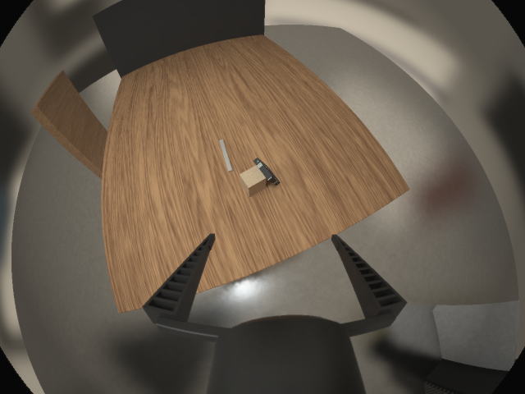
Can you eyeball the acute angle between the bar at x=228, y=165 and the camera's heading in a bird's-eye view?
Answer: 22°.
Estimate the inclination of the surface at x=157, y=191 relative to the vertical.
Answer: 90°.
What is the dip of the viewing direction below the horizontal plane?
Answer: 67°.
